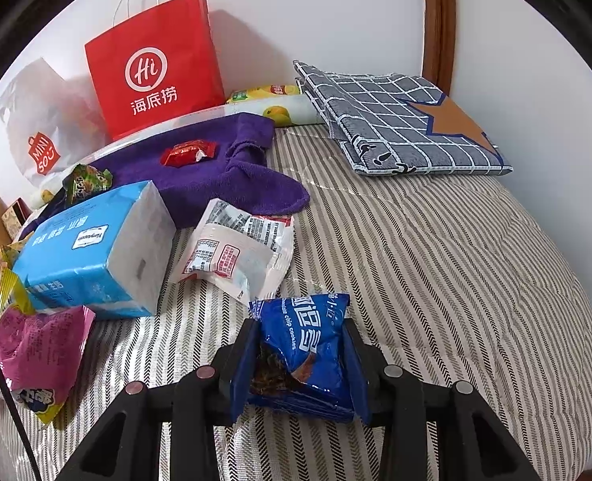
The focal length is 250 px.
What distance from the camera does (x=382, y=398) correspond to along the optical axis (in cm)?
6.3

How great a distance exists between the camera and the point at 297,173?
0.245 m

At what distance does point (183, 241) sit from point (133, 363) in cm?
10.3

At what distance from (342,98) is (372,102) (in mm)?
87

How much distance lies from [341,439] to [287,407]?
29 mm

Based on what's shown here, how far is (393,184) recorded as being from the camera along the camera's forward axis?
22.0 centimetres

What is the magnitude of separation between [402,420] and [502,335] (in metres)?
0.114

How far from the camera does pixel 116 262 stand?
0.334 feet

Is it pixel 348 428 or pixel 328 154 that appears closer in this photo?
pixel 348 428

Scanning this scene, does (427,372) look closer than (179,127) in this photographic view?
Yes

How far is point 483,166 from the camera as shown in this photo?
0.233m

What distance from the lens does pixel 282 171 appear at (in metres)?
0.249

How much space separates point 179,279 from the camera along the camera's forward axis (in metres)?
0.147

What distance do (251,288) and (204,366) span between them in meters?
0.068

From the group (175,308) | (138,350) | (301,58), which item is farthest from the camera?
(301,58)

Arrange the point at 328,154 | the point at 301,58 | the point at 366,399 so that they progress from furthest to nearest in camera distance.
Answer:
1. the point at 301,58
2. the point at 328,154
3. the point at 366,399

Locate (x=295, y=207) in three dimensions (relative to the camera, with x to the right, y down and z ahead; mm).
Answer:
(0, -26, 191)

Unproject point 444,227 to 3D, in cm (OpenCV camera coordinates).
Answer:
(12.2, -1.3, 17.6)

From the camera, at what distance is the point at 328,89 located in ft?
0.894

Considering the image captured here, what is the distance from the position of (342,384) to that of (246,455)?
5.6 cm

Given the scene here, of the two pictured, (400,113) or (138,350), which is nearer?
(138,350)

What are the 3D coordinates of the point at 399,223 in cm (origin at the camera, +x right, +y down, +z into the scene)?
(8.0, -1.5, 18.0)

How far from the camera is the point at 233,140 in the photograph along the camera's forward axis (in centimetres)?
30.6
